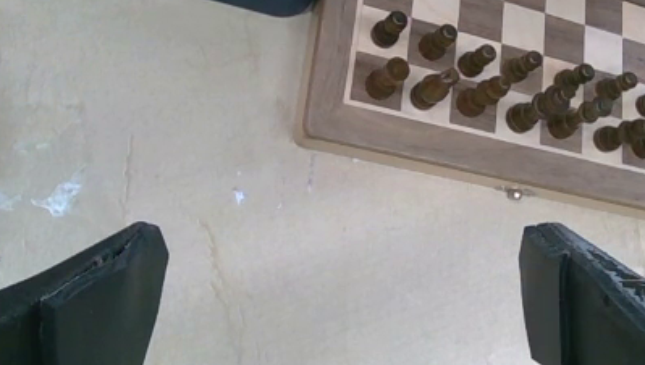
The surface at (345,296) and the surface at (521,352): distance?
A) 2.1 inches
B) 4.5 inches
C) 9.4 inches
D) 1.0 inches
B)
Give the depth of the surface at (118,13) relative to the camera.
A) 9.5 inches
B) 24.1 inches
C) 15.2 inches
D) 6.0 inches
C)
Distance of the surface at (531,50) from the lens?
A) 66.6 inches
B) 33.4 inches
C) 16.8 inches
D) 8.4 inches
C)
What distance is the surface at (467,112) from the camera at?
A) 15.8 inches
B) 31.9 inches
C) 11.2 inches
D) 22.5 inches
A)
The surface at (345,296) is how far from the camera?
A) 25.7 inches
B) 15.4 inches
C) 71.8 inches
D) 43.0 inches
B)
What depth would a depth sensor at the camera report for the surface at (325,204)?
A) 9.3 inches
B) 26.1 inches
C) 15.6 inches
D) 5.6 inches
C)
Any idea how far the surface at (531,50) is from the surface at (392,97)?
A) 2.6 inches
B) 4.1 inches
B)
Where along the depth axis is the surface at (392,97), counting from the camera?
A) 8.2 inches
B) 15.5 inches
B)
